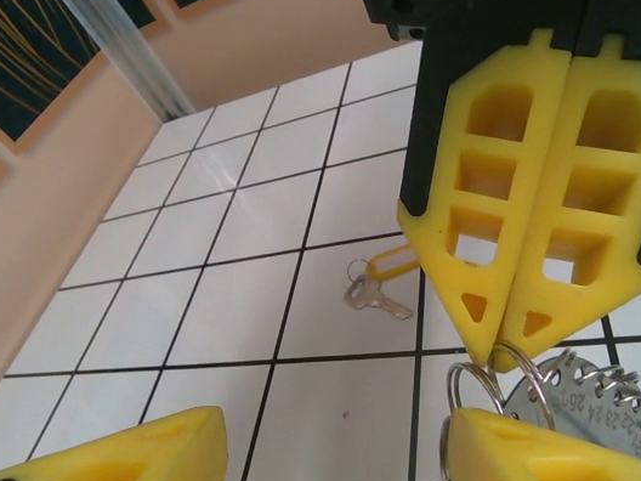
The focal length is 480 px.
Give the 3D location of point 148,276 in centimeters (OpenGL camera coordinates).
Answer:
(-16.2, -3.4, -45.6)

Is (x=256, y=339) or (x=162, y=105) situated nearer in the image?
(x=256, y=339)

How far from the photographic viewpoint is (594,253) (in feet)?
0.315

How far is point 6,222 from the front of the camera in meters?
0.519

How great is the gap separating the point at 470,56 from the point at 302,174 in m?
0.372

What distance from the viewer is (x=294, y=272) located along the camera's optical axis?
1.223 ft

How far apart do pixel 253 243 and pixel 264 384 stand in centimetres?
14.2

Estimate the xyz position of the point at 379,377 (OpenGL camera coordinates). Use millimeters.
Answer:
(35, -81, -281)

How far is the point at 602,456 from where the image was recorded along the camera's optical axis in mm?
69

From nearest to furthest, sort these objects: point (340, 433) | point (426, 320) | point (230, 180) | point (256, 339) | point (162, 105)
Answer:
point (340, 433)
point (426, 320)
point (256, 339)
point (230, 180)
point (162, 105)

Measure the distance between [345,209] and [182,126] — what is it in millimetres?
363

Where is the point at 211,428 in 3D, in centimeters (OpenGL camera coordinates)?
(-1.9, -3.3, -8.5)

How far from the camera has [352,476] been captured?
0.248 metres

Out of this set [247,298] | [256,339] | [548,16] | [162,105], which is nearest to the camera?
[548,16]

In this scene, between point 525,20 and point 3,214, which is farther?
point 3,214

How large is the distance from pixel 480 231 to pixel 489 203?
1.5 cm

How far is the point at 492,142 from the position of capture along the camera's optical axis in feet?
0.300

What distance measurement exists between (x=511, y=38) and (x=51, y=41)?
0.675 meters

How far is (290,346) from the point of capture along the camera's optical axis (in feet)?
1.068

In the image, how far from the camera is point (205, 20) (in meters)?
0.659

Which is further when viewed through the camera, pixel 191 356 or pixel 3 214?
pixel 3 214

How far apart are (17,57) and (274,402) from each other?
0.523m

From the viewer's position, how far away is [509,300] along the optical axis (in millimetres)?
97
